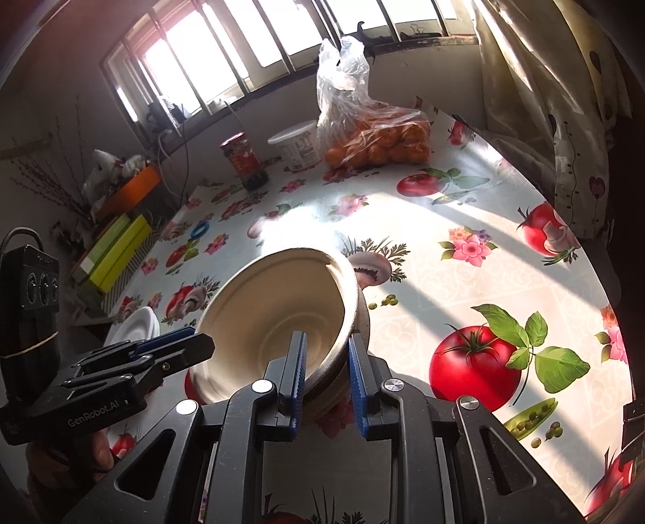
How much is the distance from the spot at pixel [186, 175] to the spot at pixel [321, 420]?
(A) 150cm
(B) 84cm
B
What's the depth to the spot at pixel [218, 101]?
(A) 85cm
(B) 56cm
B
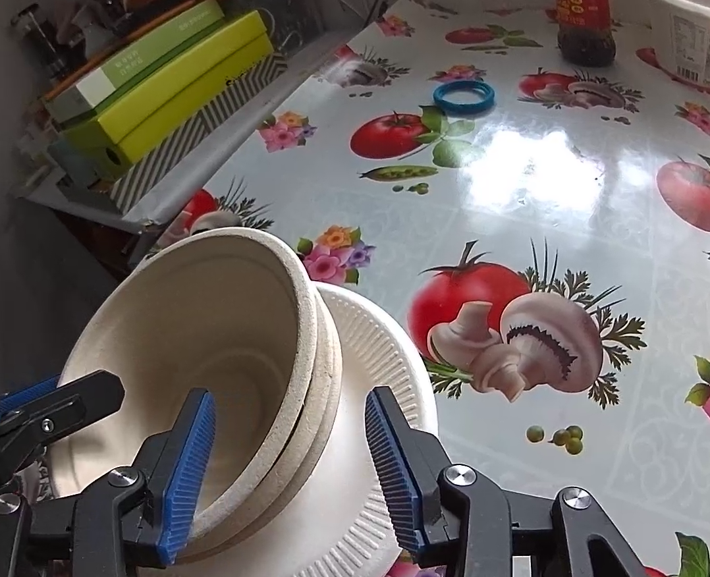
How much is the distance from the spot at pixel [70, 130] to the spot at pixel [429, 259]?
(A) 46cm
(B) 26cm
A
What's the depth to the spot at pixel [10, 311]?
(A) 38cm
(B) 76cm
B
